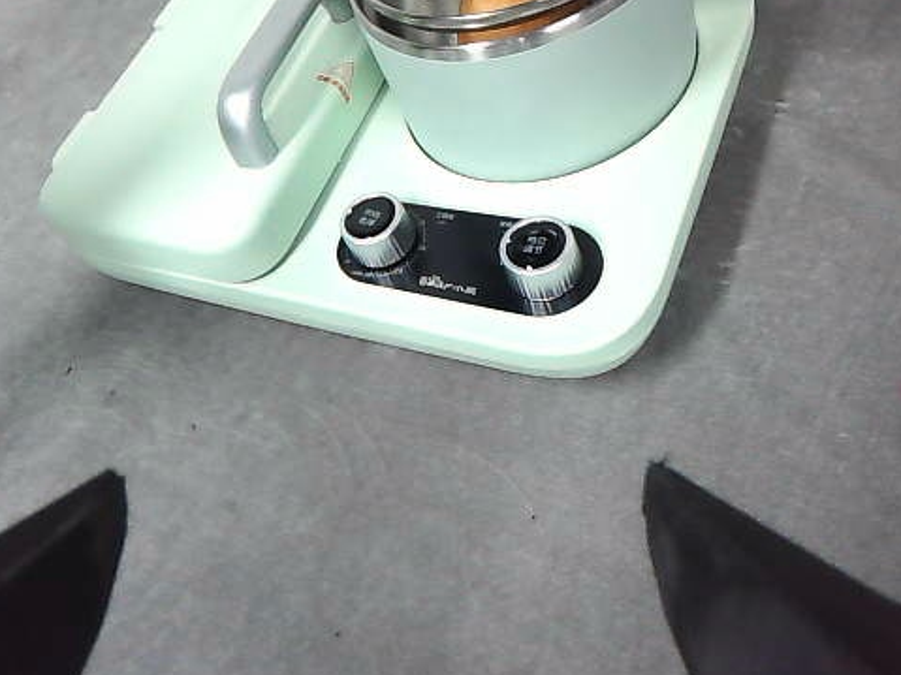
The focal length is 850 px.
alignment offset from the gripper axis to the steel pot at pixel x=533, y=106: right by 6.5 centimetres and up by 1.4 centimetres
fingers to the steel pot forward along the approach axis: 26.9 centimetres
